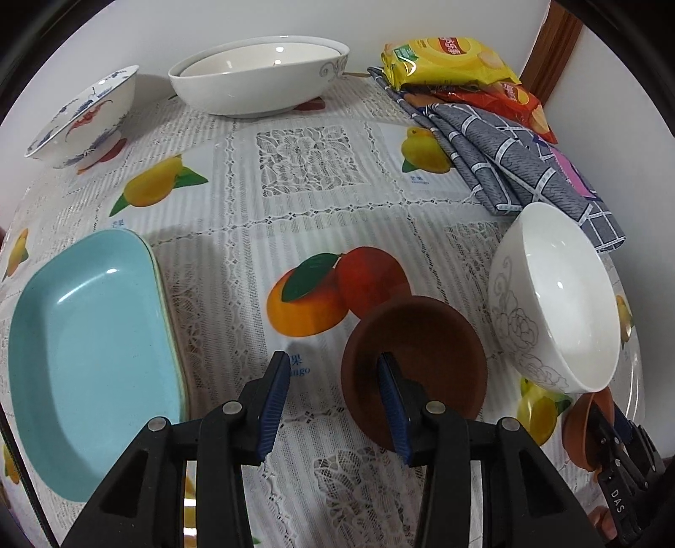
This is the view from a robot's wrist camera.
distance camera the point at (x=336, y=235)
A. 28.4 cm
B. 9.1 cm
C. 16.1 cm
C.
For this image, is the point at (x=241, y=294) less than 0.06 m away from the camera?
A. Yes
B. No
B.
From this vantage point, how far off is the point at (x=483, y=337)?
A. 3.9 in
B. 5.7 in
B.
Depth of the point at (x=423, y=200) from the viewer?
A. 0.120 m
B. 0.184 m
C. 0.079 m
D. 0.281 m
B.
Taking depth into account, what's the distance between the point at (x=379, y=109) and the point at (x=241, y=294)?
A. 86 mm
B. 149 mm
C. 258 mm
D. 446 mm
C.
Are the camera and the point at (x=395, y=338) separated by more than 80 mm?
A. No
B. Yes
B.
